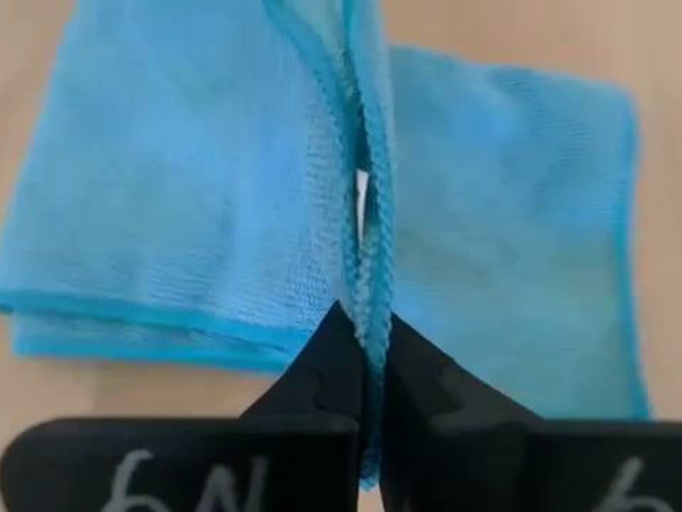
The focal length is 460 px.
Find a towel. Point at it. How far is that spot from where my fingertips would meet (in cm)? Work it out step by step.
Where the fingertips would meet: at (353, 333), depth ≈ 10.9 cm
Towel: at (182, 251), depth ≈ 16.8 cm
Ahead = object depth - fingertip depth = 16.8 - 10.9 = 5.9 cm
Right of the fingertips ≈ -5.7 cm
Down from the fingertips ≈ -2.0 cm
Distance = sqrt(ahead^2 + right^2 + down^2) = sqrt(5.9^2 + (-5.7)^2 + (-2.0)^2) = 8.4 cm
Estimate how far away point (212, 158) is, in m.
0.178
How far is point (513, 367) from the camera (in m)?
0.176
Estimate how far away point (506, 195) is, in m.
0.194
